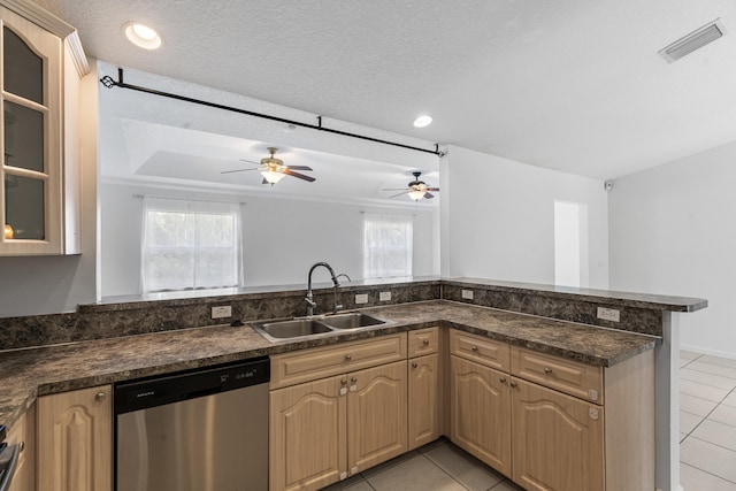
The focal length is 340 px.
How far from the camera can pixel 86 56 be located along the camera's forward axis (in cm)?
172

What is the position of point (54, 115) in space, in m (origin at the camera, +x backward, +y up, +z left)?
(-1.35, 0.52, 1.25)

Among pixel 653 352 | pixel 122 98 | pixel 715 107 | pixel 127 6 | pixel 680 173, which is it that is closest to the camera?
pixel 127 6

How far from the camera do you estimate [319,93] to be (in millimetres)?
2209

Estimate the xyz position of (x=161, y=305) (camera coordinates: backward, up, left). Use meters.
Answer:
(-1.88, -0.33, 1.15)

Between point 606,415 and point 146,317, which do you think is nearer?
point 606,415

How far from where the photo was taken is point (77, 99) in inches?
63.4

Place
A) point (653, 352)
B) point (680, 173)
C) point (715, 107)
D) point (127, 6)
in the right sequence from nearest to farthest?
point (127, 6), point (653, 352), point (715, 107), point (680, 173)

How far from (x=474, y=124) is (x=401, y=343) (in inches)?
75.2

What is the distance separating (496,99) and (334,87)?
119 cm

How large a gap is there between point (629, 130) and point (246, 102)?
3434 mm

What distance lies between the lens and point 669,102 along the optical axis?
271cm

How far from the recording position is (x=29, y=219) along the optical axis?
4.25 ft

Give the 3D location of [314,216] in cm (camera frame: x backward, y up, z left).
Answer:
(-578, 49, 92)

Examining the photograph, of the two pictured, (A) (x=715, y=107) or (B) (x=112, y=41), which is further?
(A) (x=715, y=107)

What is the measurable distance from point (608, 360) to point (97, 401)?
2.05m

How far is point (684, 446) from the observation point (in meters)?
2.25

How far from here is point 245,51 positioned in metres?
1.77

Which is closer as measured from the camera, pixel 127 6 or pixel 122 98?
pixel 127 6

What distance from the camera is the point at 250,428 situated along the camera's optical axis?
61.0 inches

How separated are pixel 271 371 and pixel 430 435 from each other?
3.92ft

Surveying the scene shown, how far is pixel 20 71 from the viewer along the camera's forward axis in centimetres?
124

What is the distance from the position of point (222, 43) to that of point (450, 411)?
2.50m
